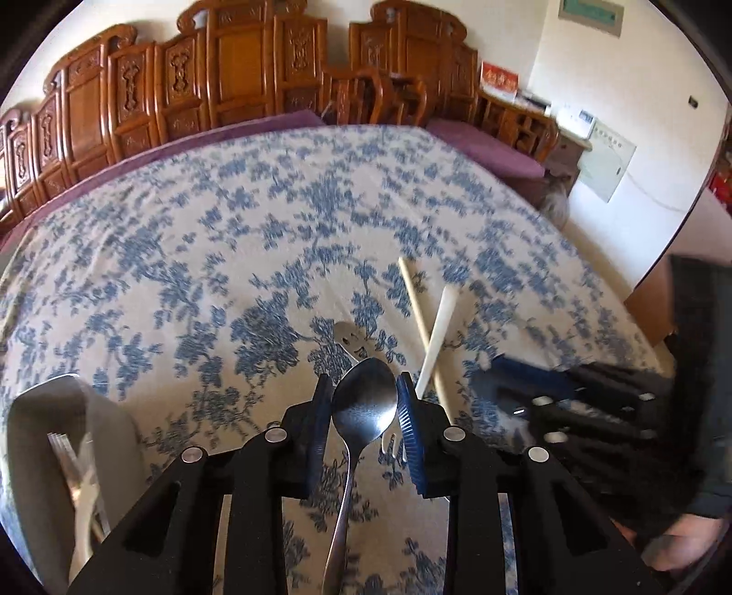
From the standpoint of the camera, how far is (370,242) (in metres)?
0.266

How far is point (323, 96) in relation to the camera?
2.894 feet

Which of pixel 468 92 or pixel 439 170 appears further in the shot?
pixel 468 92

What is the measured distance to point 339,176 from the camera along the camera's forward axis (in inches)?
13.69

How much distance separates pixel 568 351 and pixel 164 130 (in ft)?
4.344

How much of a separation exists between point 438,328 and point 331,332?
3.20 inches

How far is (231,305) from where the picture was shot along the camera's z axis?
0.666 feet

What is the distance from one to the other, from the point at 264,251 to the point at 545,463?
0.836ft

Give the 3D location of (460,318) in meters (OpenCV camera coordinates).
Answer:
(0.078, 0.006, 0.223)

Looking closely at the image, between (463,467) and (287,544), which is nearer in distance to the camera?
(463,467)

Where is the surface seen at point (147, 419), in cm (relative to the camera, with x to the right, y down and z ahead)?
(-14.8, 7.4, 13.8)

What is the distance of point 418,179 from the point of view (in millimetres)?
372

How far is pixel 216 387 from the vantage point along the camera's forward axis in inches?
6.41

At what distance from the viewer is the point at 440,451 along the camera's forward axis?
0.076 meters

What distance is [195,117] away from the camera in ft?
2.450

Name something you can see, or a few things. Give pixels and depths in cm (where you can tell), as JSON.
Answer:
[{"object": "metal spoon", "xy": [364, 403], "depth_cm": 12.3}, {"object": "grey utensil holder", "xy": [41, 412]}]

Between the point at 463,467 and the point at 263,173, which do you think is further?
the point at 263,173

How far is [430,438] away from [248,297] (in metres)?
0.179
